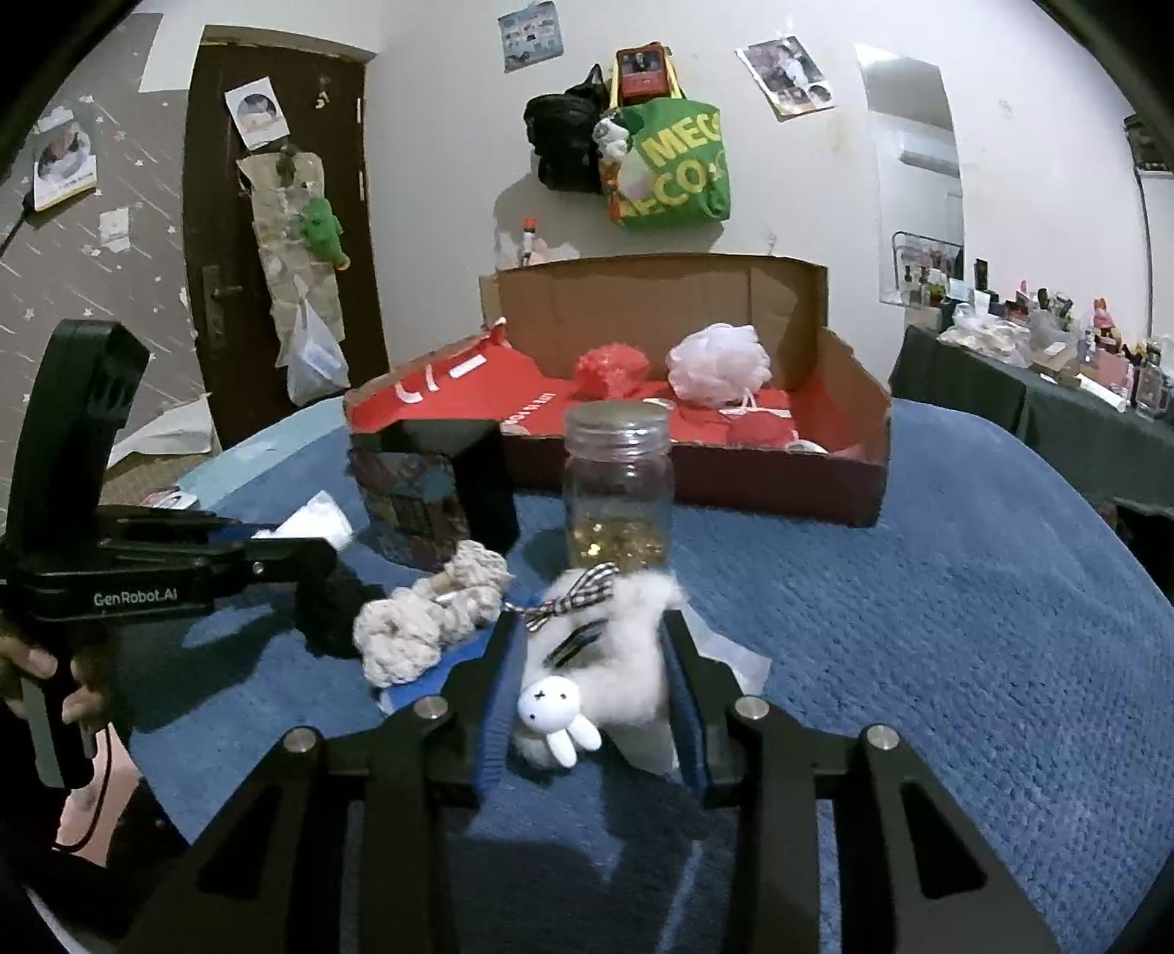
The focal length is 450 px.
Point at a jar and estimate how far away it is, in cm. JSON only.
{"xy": [617, 481], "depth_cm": 15.9}
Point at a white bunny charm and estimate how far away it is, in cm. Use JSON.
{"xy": [548, 704], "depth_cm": 10.1}
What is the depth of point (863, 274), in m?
0.968
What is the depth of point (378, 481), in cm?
19.4
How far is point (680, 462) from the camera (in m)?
0.224
